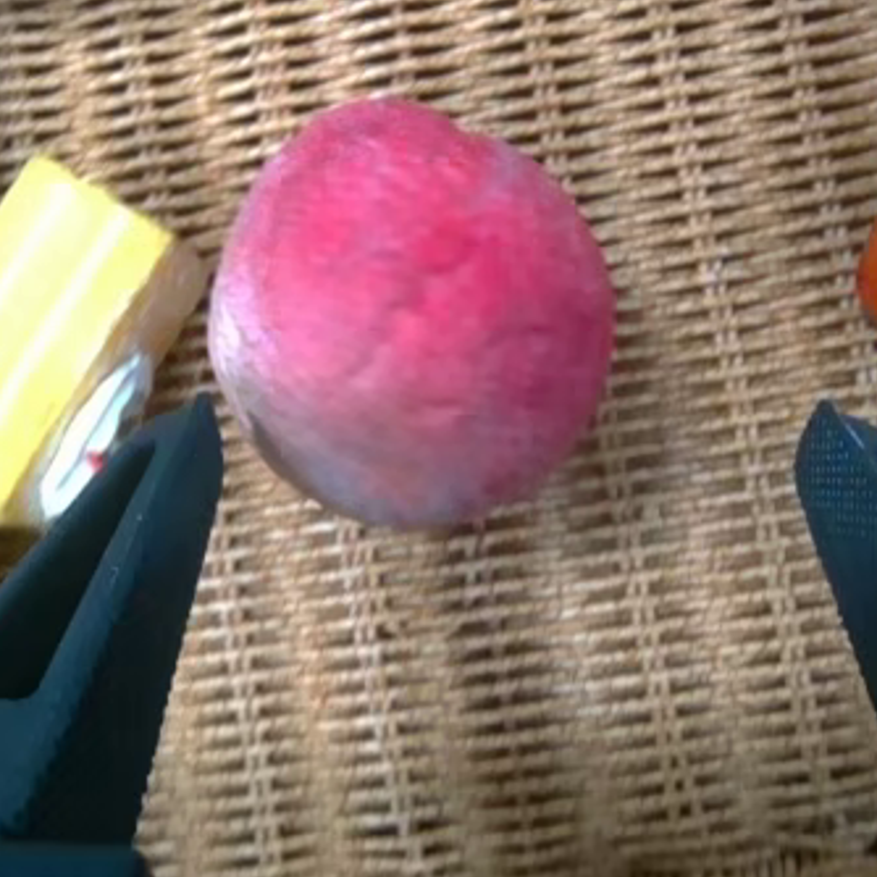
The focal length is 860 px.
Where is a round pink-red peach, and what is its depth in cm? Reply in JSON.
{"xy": [410, 308], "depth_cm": 12.1}
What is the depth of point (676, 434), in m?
0.181
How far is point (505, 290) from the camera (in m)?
0.122
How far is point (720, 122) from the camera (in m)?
0.184
